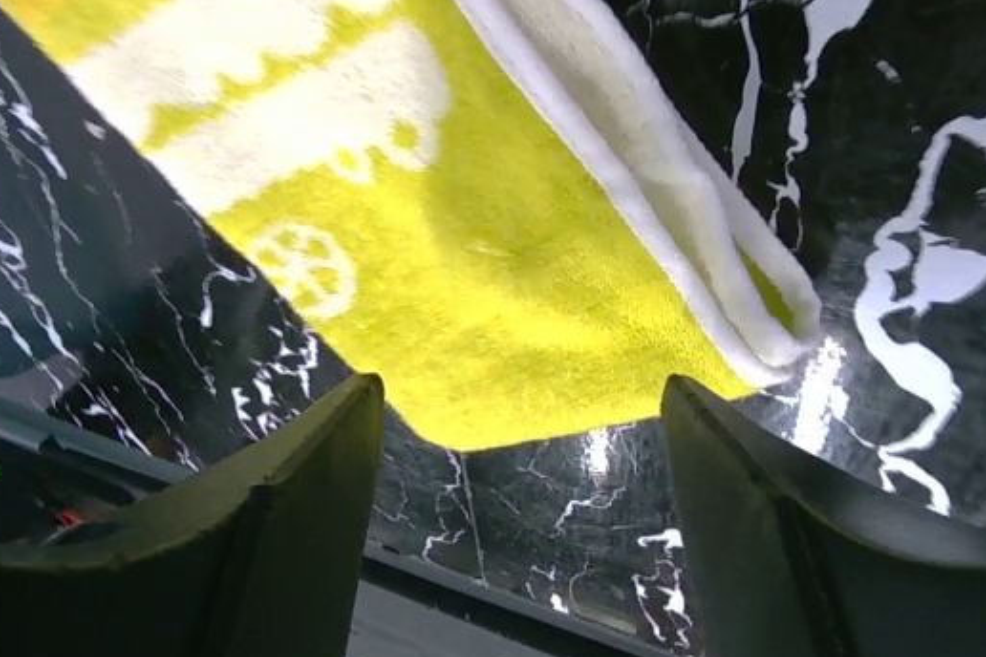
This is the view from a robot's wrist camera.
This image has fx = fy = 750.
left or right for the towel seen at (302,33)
left
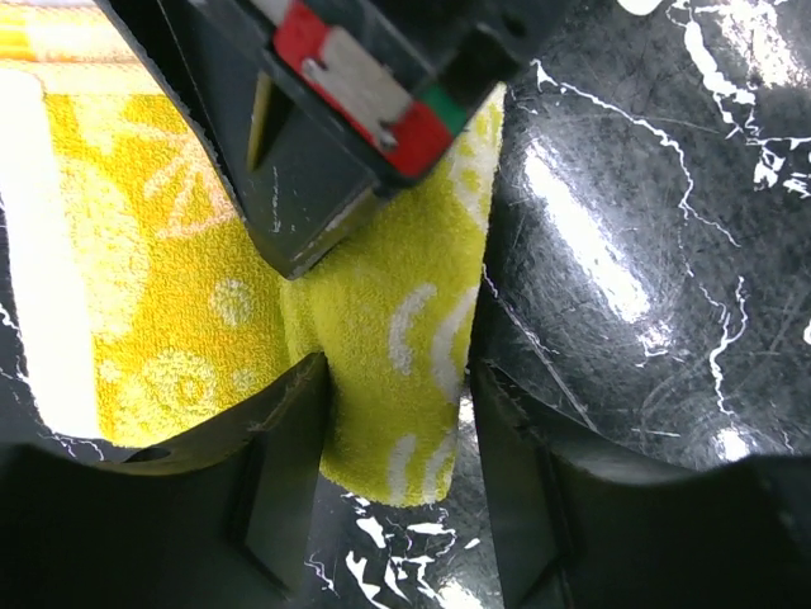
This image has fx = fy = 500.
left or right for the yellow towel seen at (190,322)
left
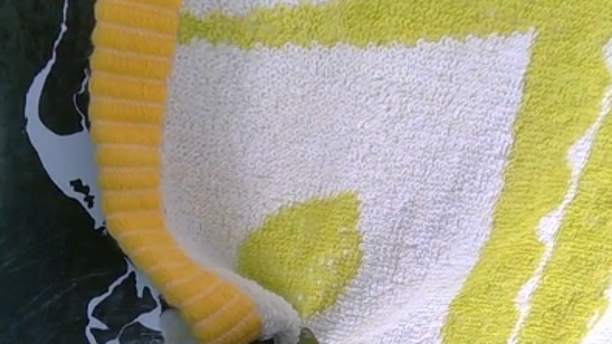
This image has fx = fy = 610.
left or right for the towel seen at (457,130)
right
